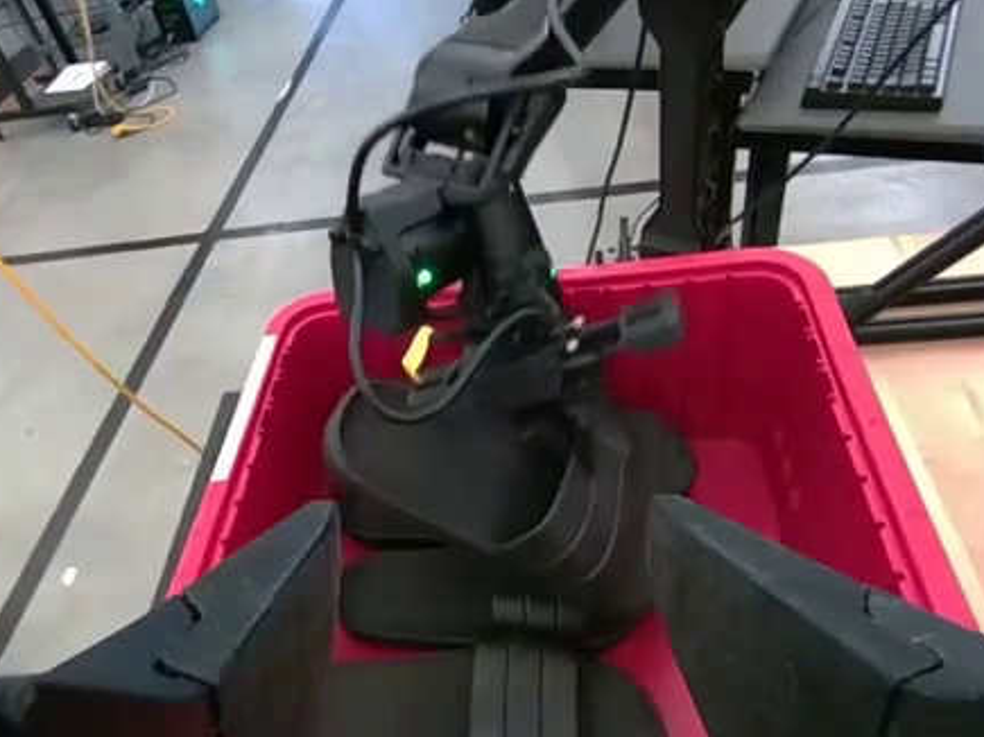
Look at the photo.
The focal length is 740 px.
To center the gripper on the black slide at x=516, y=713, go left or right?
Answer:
right
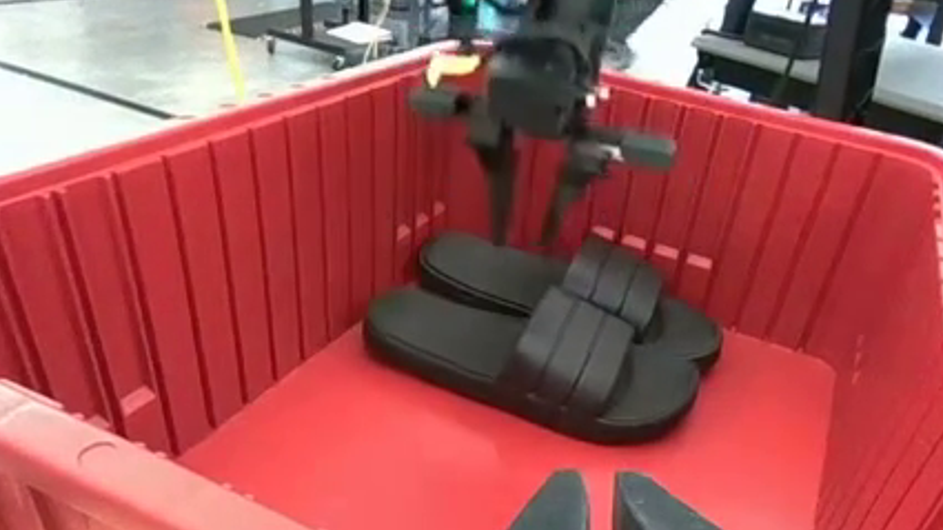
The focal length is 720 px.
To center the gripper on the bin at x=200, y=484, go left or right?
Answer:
left
